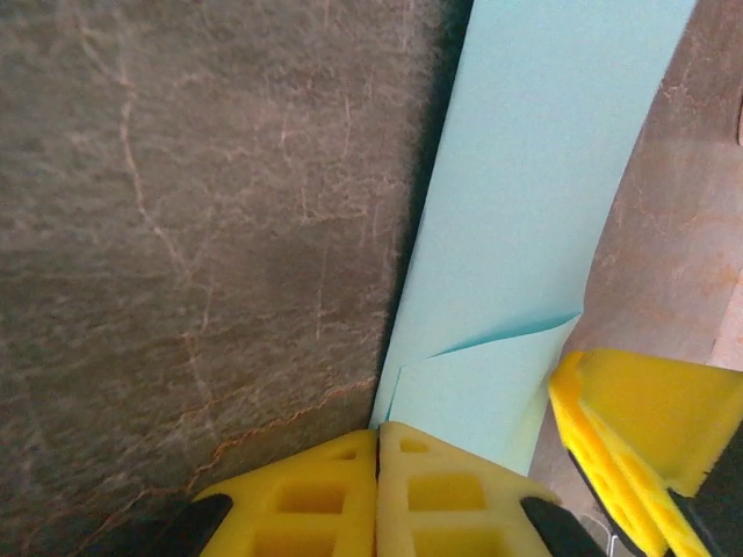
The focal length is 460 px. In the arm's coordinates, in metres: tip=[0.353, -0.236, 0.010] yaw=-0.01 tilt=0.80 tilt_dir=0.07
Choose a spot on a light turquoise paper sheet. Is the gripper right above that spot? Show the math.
Light turquoise paper sheet: at (558, 76)
Going straight down, the gripper lands at: (369, 447)
Offset right in the image: about 0.059 m
Offset up in the image: about 0.071 m
Image right, in the arm's axes = (cos(yaw), sin(yaw)) = (cos(-0.01), sin(-0.01)) = (1.000, -0.010)
Image up, in the arm's axes = (-sin(yaw), cos(yaw)) = (0.010, 1.000)
Move = offset right * image right + offset up * image up = 0.059 * (1.000, -0.010) + 0.071 * (0.010, 1.000) = (0.060, 0.070) m
Goal = tip + move = (0.353, -0.236) + (0.060, 0.070) = (0.413, -0.166) m
Distance to move = sqrt(0.060^2 + 0.070^2) = 0.092 m
Lined up (within 0.02 m)? 0.092 >= 0.02, so no
